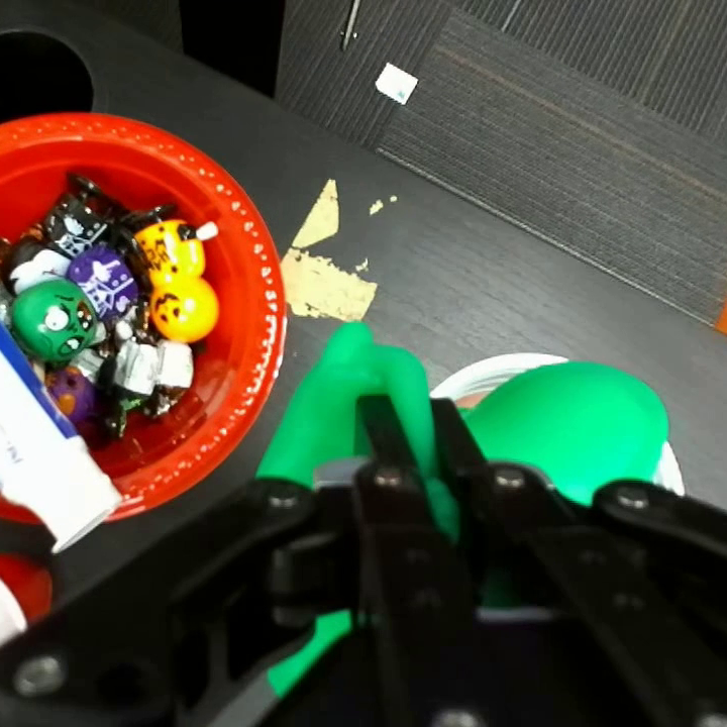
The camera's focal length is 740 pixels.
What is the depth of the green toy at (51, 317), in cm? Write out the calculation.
True size ≈ 3.2 cm
Edges: (26, 289), (80, 349)
Size in the image = √((80 - 26)² + (349 - 289)²) = 81 px
Distance from the camera = focal length × true size / size in the image = 740 × 3.2 / 81 = 29.2 cm
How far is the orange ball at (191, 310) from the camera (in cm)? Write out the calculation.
True size ≈ 3.0 cm
Edges: (150, 310), (218, 310)
Size in the image = 218 - 150 = 68 px
Distance from the camera = focal length × true size / size in the image = 740 × 3.0 / 68 = 32.6 cm
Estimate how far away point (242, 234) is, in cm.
31.9
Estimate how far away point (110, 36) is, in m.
0.383
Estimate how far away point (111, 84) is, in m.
0.379
